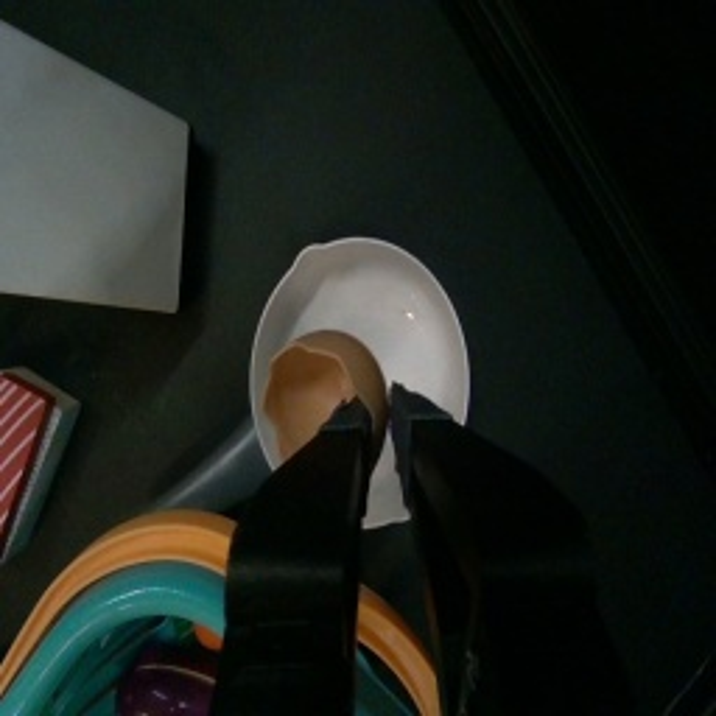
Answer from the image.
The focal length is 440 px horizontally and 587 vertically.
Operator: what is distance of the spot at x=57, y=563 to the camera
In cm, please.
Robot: 26.2 centimetres
